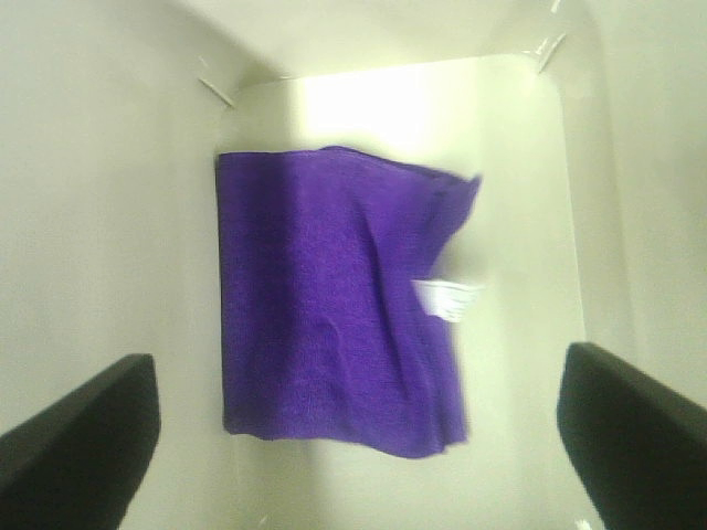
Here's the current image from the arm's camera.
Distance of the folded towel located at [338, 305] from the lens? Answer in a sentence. The depth of the folded towel located at [338, 305] is 0.346 m.
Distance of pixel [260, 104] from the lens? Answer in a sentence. The depth of pixel [260, 104] is 0.372 m.
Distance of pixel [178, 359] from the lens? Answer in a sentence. The depth of pixel [178, 359] is 0.333 m.
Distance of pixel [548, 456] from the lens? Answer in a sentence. The depth of pixel [548, 456] is 0.334 m.
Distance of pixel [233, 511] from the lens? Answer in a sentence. The depth of pixel [233, 511] is 0.350 m.
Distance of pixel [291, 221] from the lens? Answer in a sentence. The depth of pixel [291, 221] is 0.359 m.
